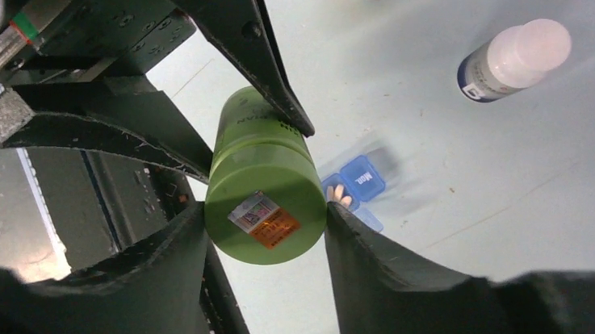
I'm curious how wide the green bottle at pixel column 266, row 202 is. Give it in millimetres. No need to be exact. 45 millimeters
I'm curious how wide the white-capped bottle at pixel column 527, row 51 is. Give it in millimetres. No need to be exact. 47 millimeters
distance from camera to the white-capped bottle at pixel column 527, row 51, in millimetres? No need to be exact. 252 millimeters
If I'm looking through this camera, how far away is the green bottle at pixel column 266, row 202, in millimetres? No need to be exact. 134 millimeters
Need to know how long the green bottle at pixel column 266, row 202 is before moving on. Give it in millimetres. No need to be exact. 65 millimeters
